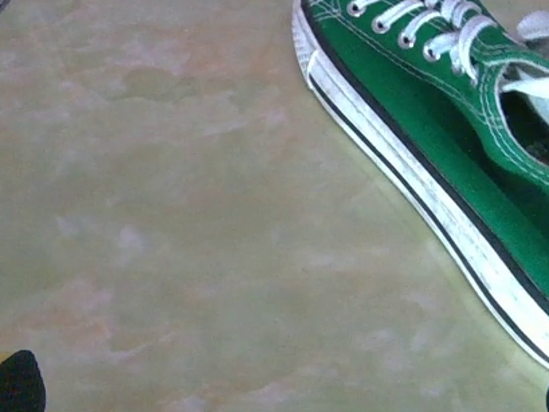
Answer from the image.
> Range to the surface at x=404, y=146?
20 centimeters
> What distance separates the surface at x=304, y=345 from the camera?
18 centimeters
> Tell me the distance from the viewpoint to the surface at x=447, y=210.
18 centimeters
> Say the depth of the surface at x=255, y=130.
24 centimeters
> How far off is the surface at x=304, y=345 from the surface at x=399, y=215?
7 centimeters
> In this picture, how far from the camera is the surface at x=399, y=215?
21 centimeters
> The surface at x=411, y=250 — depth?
20 centimeters
